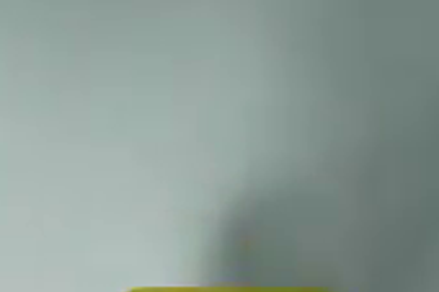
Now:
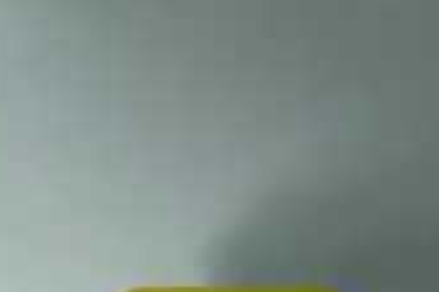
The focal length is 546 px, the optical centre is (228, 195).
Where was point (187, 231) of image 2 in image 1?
out of view
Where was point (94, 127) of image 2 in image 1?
out of view
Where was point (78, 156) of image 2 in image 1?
out of view
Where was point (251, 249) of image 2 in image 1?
out of view
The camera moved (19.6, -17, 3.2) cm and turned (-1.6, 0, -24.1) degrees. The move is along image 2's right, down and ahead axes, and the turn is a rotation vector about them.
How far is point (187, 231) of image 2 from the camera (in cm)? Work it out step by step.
In image 1: out of view, so can't triangulate
Estimated depth ≈ 16.6 cm
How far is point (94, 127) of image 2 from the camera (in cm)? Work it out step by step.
In image 1: out of view, so can't triangulate
Estimated depth ≈ 16.9 cm
